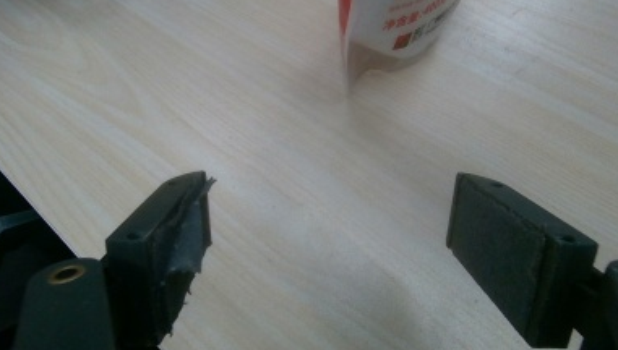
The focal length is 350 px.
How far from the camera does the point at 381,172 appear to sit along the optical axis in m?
0.162

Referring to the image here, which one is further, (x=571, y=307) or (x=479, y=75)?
(x=479, y=75)

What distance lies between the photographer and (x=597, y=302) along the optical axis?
6.5 cm

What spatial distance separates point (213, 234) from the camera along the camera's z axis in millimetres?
150

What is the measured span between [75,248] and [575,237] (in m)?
0.171

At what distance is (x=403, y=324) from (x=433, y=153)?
0.255ft

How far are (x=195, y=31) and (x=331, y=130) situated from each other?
0.353ft

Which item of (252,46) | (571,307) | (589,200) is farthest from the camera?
(252,46)

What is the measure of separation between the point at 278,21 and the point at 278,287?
15.3cm

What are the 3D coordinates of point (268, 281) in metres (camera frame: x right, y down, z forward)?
(-0.016, 0.042, 0.141)

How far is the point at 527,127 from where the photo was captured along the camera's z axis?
0.566 feet

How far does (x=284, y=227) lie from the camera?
5.95 inches

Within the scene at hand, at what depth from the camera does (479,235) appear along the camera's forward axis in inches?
3.56

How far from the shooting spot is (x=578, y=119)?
0.572 feet

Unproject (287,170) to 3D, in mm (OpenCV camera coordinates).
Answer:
(-10, -2, 163)

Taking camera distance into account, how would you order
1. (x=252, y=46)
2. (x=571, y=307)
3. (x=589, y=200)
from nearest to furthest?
(x=571, y=307), (x=589, y=200), (x=252, y=46)

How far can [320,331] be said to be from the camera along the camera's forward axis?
0.435ft

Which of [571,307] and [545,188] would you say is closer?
[571,307]

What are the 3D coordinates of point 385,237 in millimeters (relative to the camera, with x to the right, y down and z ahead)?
(32, 26, 149)

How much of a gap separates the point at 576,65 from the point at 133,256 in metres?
0.228

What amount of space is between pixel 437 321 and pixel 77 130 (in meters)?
0.189

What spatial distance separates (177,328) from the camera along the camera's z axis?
0.133 meters

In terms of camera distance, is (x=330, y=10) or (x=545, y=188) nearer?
(x=545, y=188)
